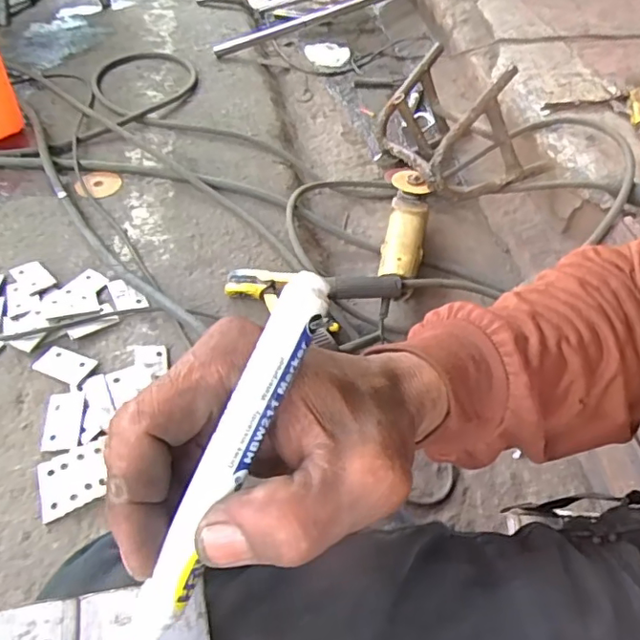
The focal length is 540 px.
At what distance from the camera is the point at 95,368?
0.672 m

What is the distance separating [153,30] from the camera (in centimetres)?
136.6

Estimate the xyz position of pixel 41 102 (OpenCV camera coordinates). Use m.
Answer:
(-0.561, -0.438, 1.093)

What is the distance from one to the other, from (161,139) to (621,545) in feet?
3.231

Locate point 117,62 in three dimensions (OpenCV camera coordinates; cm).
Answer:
(-45.4, -57.6, 121.3)

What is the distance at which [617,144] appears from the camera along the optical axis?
0.897m

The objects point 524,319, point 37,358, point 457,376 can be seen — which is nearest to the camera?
point 457,376

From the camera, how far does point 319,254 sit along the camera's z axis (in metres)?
0.897

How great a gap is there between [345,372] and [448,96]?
125.1cm

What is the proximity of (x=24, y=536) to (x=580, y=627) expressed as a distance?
1.713 ft

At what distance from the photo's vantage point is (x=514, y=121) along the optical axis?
1.024 metres

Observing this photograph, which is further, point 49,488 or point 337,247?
point 337,247

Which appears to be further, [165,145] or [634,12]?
[634,12]

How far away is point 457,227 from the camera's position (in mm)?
997

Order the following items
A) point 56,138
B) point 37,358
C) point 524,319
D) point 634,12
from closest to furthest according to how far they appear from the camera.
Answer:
point 524,319 < point 37,358 < point 56,138 < point 634,12

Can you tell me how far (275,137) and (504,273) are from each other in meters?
0.533

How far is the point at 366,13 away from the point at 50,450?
4.726 feet

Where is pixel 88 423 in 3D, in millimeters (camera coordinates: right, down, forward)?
(-265, 118, 620)

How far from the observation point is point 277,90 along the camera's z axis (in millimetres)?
1285

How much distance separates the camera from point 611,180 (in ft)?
2.763

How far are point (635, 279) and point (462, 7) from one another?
1293mm

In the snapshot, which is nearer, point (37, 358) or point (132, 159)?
point (37, 358)

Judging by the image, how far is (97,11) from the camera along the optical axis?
4.576 feet
